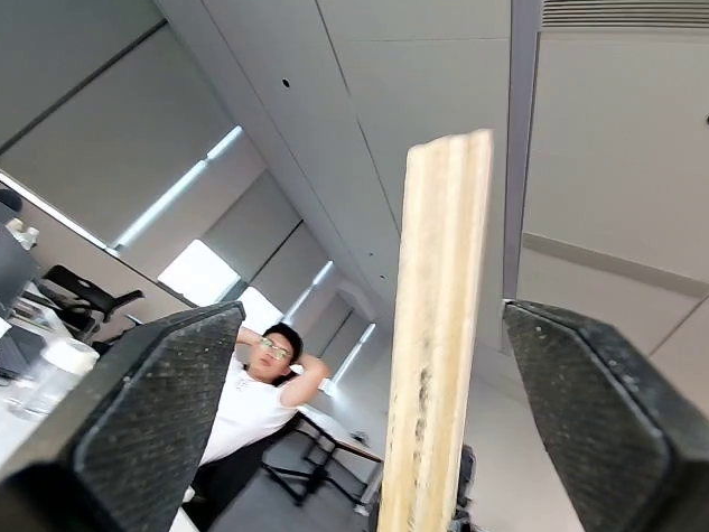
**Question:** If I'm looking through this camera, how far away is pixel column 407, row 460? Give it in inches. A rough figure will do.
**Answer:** 4 inches

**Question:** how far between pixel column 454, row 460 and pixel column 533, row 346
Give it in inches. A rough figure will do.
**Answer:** 2 inches

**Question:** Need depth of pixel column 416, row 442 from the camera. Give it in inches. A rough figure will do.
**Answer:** 4 inches

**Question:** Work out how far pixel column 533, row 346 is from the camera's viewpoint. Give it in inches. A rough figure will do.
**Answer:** 3 inches

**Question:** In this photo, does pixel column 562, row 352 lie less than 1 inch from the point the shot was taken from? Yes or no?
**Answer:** no

